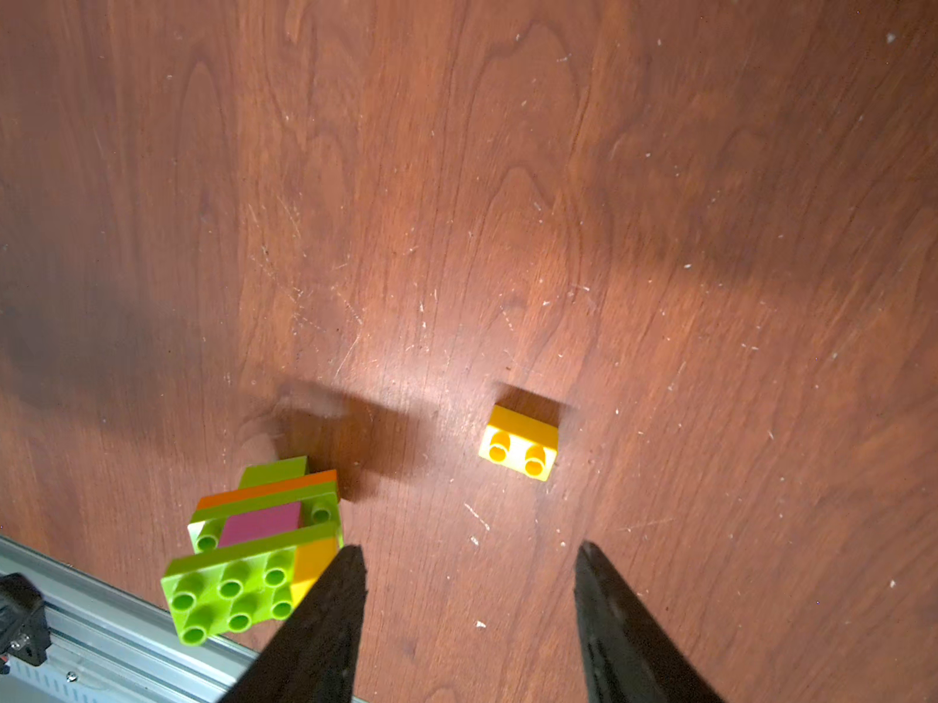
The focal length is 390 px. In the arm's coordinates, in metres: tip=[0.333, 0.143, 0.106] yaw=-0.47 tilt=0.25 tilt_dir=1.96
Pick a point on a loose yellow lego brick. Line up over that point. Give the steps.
Loose yellow lego brick: pixel (519, 450)
Where the gripper would land: (515, 396)
Error right in the image ≈ 0.004 m
Error up in the image ≈ -0.015 m
Image right, in the arm's axes = (cos(yaw), sin(yaw)) = (cos(-0.47), sin(-0.47)) = (0.892, -0.453)
Image up, in the arm's axes = (-sin(yaw), cos(yaw)) = (0.453, 0.892)
Move = error right · image right + error up · image up = 0.004 · (0.892, -0.453) + (-0.015) · (0.453, 0.892) = (-0.003, -0.015) m
Goal = tip + move = (0.333, 0.143) + (-0.003, -0.015) = (0.330, 0.128) m
Length of the move = √((-0.003)² + (-0.015)²) = 0.015 m
Lined up already (within 0.02 m)? 0.015 < 0.02, so yes
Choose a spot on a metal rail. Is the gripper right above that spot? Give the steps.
Metal rail: pixel (111, 638)
Where the gripper would land: (515, 396)
Error right in the image ≈ -0.332 m
Error up in the image ≈ -0.245 m
Image right, in the arm's axes = (cos(yaw), sin(yaw)) = (cos(-0.47), sin(-0.47)) = (0.892, -0.453)
Image up, in the arm's axes = (-sin(yaw), cos(yaw)) = (0.453, 0.892)
Move = error right · image right + error up · image up = -0.332 · (0.892, -0.453) + (-0.245) · (0.453, 0.892) = (-0.407, -0.068) m
Goal = tip + move = (0.333, 0.143) + (-0.407, -0.068) = (-0.074, 0.075) m
Length of the move = √((-0.407)² + (-0.068)²) = 0.413 m
Lined up (within 0.02 m)? 0.413 ≥ 0.02, so no
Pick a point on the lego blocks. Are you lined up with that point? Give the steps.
Lego blocks: pixel (251, 547)
Where the gripper would land: (515, 396)
Error right in the image ≈ -0.103 m
Error up in the image ≈ -0.049 m
Image right, in the arm's axes = (cos(yaw), sin(yaw)) = (cos(-0.47), sin(-0.47)) = (0.892, -0.453)
Image up, in the arm's axes = (-sin(yaw), cos(yaw)) = (0.453, 0.892)
Move = error right · image right + error up · image up = -0.103 · (0.892, -0.453) + (-0.049) · (0.453, 0.892) = (-0.114, 0.003) m
Goal = tip + move = (0.333, 0.143) + (-0.114, 0.003) = (0.219, 0.146) m
Length of the move = √((-0.114)² + 0.003²) = 0.114 m
Lined up (within 0.02 m)? 0.114 ≥ 0.02, so no
